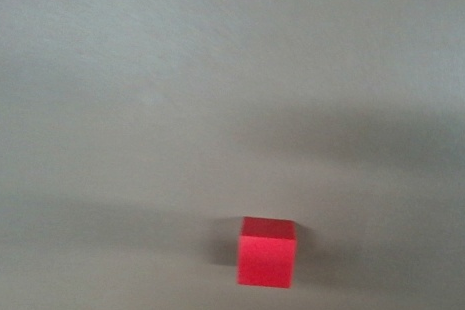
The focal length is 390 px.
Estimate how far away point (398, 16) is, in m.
0.21
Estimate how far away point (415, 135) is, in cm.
22.8
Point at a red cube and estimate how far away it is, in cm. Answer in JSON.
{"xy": [268, 239], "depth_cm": 22.0}
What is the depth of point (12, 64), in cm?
21.8
